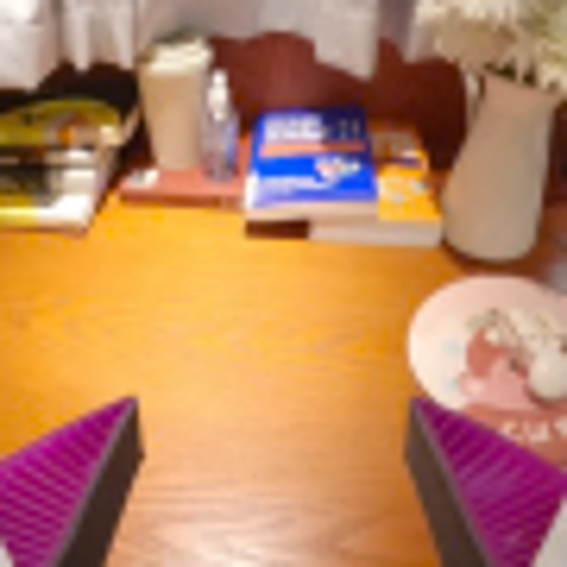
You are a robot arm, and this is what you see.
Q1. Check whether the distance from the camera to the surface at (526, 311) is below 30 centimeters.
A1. No

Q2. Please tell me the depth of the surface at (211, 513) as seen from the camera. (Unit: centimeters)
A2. Roughly 39.7 centimeters

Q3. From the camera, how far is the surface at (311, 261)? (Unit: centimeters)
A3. Roughly 59.7 centimeters

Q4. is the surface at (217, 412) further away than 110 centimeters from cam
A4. No

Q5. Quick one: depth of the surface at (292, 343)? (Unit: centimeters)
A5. Roughly 51.9 centimeters

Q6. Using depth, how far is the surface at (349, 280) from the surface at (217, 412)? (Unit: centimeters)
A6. Roughly 20.5 centimeters

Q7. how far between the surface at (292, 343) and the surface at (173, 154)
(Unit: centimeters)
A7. Roughly 29.2 centimeters

